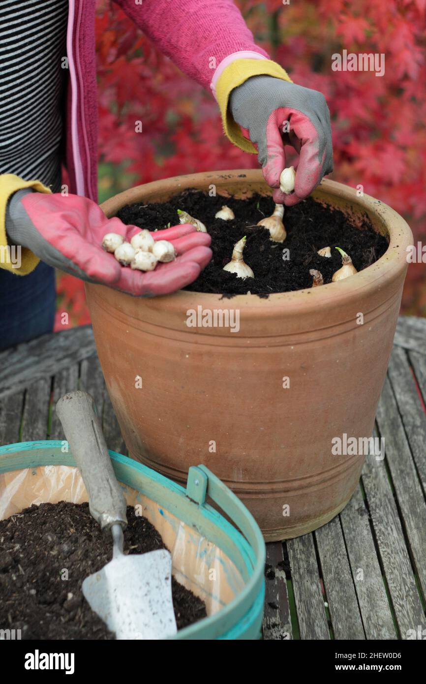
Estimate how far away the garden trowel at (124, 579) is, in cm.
89.0
